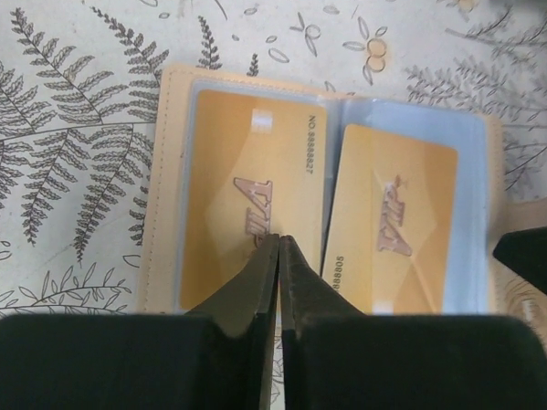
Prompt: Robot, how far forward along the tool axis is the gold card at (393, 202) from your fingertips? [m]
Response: About 0.023 m

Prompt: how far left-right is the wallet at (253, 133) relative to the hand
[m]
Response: 0.011 m left

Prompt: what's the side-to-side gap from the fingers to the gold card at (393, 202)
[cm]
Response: 4.7 cm right

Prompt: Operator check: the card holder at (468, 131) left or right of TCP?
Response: Right

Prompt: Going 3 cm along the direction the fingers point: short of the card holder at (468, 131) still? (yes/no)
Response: Yes

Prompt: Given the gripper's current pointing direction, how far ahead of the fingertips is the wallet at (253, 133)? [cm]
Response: About 3.9 cm

